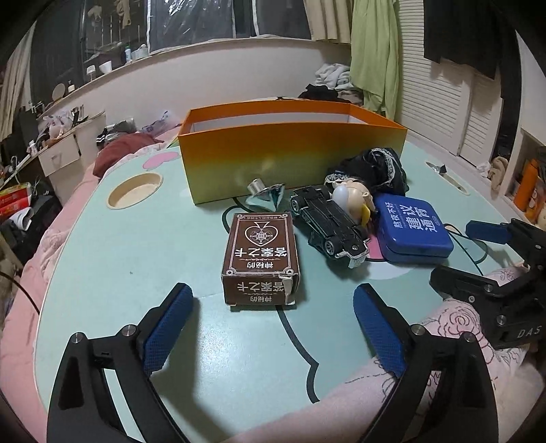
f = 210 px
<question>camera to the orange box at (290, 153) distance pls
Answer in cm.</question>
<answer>The depth is 17.3 centimetres.</answer>
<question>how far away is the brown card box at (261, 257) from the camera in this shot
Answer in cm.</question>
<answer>10.9 centimetres, roughly.</answer>
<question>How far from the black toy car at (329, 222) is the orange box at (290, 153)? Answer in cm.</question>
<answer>Just about 7.8 centimetres.</answer>
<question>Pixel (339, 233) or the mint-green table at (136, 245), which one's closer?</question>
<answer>It's pixel (339, 233).</answer>
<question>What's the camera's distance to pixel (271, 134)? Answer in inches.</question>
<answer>Looks like 6.2 inches.</answer>
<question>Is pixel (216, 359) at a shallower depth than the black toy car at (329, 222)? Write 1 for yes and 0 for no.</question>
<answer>1</answer>
